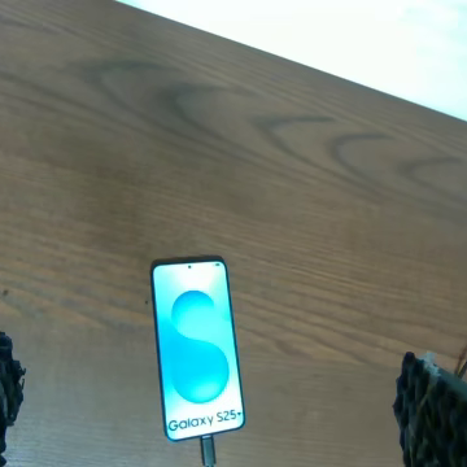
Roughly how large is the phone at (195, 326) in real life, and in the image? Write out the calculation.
Actual size ≈ 16.0 cm
Endpoints: (190, 258), (205, 434)
Size in pixels = √((205 - 190)² + (434 - 258)²) = 177 px
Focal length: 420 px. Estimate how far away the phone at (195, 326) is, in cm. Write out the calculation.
Distance from the camera = focal length · actual size / size in pixels = 420 · 16.0 / 177 = 38.0 cm
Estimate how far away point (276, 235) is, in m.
0.46
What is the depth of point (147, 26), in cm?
47.3
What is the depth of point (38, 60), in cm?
42.4
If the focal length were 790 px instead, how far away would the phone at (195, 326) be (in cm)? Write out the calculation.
Distance from the camera = focal length · actual size / size in pixels = 790 · 16.0 / 177 = 71.4 cm
